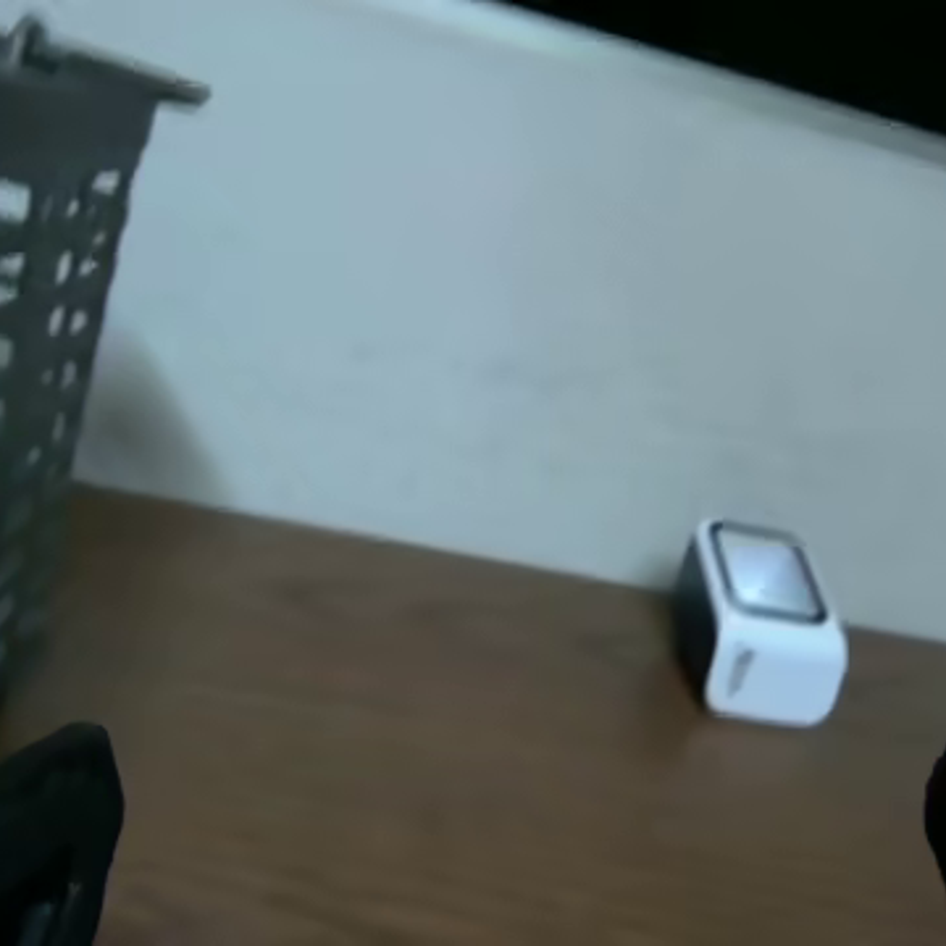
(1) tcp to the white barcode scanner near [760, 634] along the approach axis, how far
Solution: About 35.0 centimeters along the axis.
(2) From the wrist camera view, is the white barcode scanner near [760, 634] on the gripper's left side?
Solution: no
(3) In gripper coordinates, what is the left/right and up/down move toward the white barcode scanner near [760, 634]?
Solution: You'd move 14.6 centimeters right and 24.1 centimeters down.
